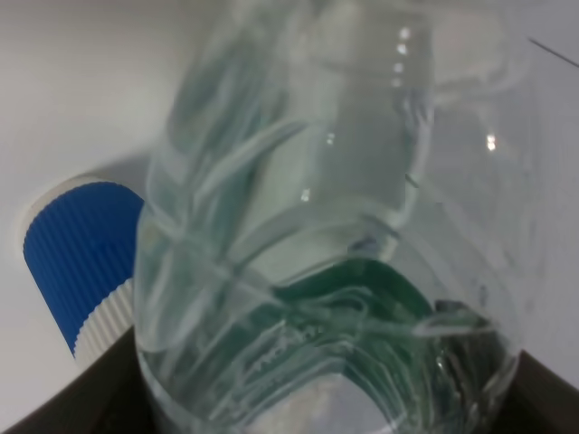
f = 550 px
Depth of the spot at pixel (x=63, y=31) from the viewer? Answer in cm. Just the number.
18.6
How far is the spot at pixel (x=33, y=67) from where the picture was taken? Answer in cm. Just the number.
19.0
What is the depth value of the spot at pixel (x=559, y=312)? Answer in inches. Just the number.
14.6
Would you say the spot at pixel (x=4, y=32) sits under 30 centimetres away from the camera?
yes
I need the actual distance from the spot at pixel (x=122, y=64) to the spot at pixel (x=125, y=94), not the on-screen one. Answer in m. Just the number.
0.014
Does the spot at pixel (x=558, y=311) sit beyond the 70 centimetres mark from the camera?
no
